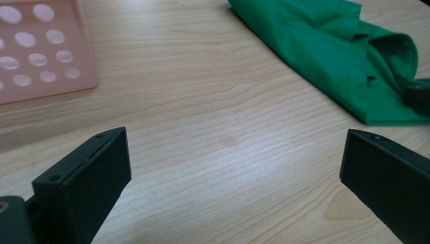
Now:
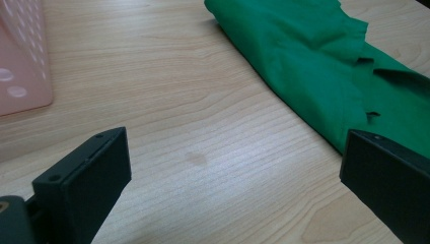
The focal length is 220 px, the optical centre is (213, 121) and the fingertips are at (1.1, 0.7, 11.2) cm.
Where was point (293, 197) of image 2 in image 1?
[316, 179]
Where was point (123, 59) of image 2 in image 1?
[156, 50]
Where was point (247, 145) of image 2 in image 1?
[274, 132]
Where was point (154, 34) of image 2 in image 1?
[184, 28]
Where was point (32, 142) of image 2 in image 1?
[82, 120]
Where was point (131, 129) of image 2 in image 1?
[167, 113]
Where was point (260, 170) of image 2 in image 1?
[285, 154]
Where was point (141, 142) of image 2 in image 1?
[177, 124]
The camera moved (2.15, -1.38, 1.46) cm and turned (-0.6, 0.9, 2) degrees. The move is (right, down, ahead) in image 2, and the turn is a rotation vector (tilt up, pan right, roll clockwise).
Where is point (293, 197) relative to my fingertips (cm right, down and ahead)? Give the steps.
Same point in image 1: (316, 179)
Lens distortion: small
With the camera's turn undone = (316, 179) rotated by (0.6, -0.9, -2) degrees = (313, 173)
Disparity in y = 173 - 197 = -24 px
Pixels from centre = 173 - 121 = 52 px
Depth = (focal length * move down - pixels from centre * move ahead) / disparity = (220 * (-1.38) - 52 * 1.46) / (-24) = (-303.6 - 75.92) / (-24) = -379.52 / (-24) = 15.8 cm
Right of the camera = (x - centre x) * depth / focal length = (293 - 213) * 15.8 / 220 = 5.7 cm
Down from the camera = (y - centre y) * depth / focal length = (197 - 121) * 15.8 / 220 = 5.5 cm
Offset = (right, down, depth) - fingertips = (5.7, 5.5, 15.8) - (1.1, 0.7, 11.2) = (4.6, 4.8, 4.6) cm
Between the fingers? no
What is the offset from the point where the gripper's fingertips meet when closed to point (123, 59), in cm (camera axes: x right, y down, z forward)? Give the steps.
Same point in image 1: (156, 50)
Lens distortion: small
With the camera's turn undone = (156, 50) rotated by (0.6, -0.9, -2) degrees = (150, 49)
Disparity in x = 150 - 123 = 27 px
Pixels from centre = 150 - 213 = -63 px
Depth = (focal length * move right - pixels from centre * move ahead) / disparity = (220 * 2.15 - (-63) * 1.46) / 27 = (473 - (-91.98)) / 27 = 564.98 / 27 = 20.9 cm
Right of the camera ~ -8.7 cm
Down from the camera ~ -5.9 cm
Offset = (right, down, depth) - fingertips = (-8.7, -5.9, 20.9) - (1.1, 0.7, 11.2) = (-9.8, -6.6, 9.7) cm
Between the fingers? no
